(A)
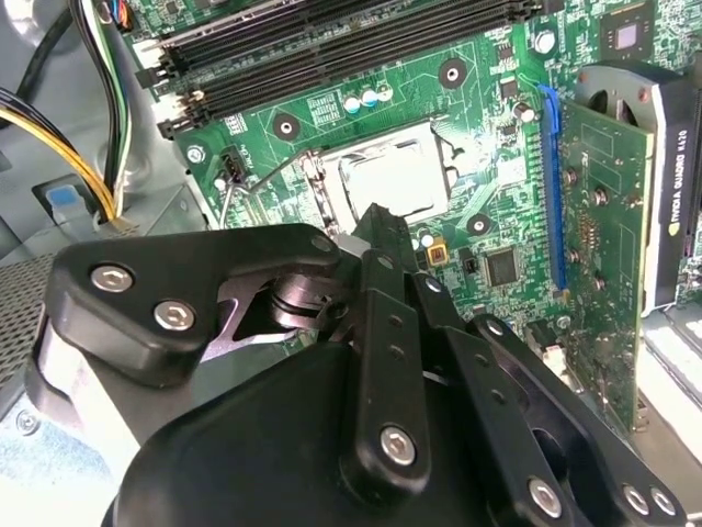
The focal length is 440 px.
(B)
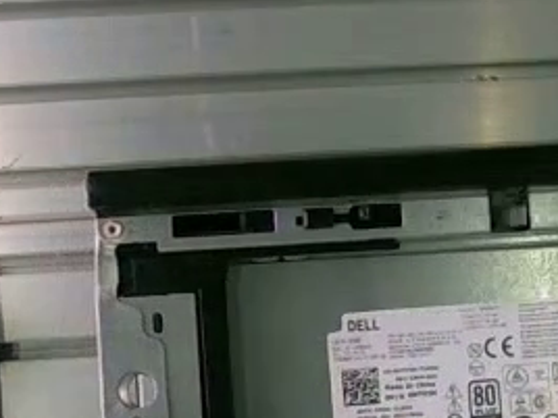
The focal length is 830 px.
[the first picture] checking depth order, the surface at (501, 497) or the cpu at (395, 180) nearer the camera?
The surface at (501, 497)
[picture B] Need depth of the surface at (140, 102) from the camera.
15.2 in
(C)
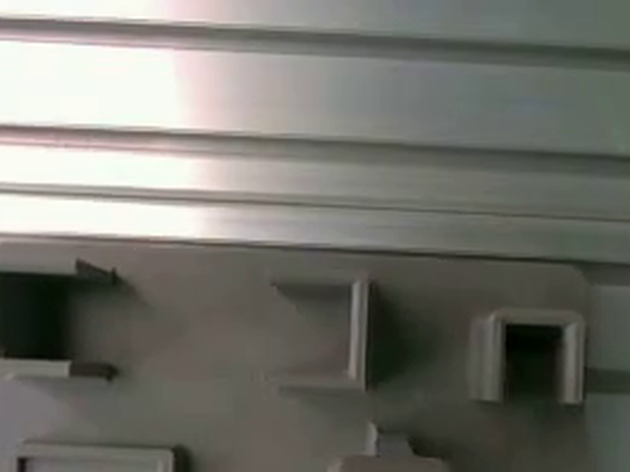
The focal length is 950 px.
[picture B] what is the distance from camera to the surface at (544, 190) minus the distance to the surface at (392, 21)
-7.1 in
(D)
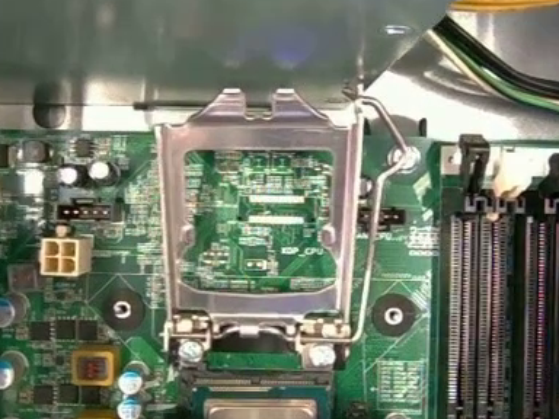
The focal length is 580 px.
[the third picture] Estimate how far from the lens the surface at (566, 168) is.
13.6 in
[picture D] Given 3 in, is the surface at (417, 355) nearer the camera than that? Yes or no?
No
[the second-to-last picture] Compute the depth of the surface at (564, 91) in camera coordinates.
13.8 in
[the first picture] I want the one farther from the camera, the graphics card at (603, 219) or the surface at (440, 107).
The surface at (440, 107)
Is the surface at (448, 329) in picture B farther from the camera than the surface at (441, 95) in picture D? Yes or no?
Yes
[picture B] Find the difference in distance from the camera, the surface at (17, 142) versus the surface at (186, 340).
6.7 in
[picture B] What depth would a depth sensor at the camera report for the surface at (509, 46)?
16.2 in
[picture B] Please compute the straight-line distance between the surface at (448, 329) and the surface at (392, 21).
8.5 in
